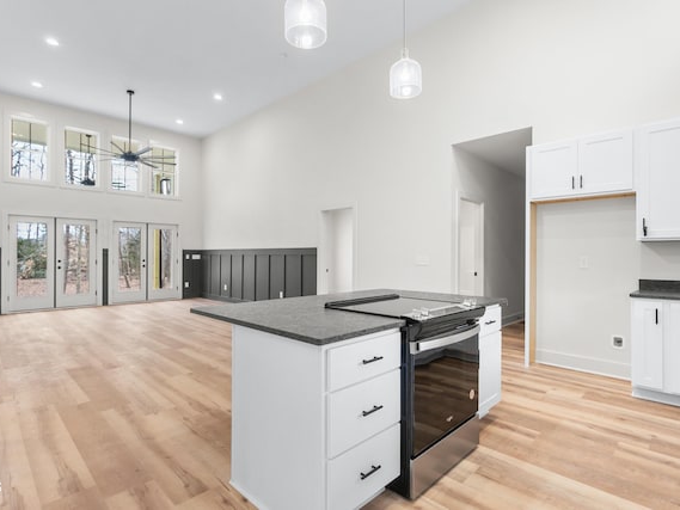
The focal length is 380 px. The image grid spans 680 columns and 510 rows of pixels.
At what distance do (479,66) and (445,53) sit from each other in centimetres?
58

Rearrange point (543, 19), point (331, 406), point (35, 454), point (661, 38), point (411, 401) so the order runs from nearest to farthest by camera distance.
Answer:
point (331, 406) → point (411, 401) → point (35, 454) → point (661, 38) → point (543, 19)

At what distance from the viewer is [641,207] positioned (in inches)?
125

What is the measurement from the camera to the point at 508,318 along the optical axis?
20.2ft

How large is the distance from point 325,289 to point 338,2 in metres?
4.22

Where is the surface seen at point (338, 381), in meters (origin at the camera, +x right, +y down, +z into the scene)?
(0.00, 0.51, 1.51)

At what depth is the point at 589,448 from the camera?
2.26m

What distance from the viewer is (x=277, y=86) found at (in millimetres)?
6919

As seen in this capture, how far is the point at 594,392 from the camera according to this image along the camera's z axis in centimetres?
319

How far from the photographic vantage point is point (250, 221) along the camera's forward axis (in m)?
8.30

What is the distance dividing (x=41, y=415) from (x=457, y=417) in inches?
114

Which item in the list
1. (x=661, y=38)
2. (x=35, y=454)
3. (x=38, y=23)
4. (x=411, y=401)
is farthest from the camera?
(x=38, y=23)

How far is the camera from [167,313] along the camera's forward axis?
7310 mm

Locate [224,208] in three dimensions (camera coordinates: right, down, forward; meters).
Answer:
(-2.79, -1.12, 9.13)

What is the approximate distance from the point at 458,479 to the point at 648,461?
3.73ft

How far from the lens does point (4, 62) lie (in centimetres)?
608

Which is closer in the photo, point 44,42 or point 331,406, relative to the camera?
point 331,406

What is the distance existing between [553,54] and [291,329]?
414cm

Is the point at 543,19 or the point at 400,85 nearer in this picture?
the point at 400,85

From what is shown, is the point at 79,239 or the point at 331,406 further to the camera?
the point at 79,239

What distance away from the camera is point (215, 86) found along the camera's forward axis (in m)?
6.91

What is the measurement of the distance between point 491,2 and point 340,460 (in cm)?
506

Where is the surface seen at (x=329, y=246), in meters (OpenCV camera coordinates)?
(-0.19, -0.15, 6.70)
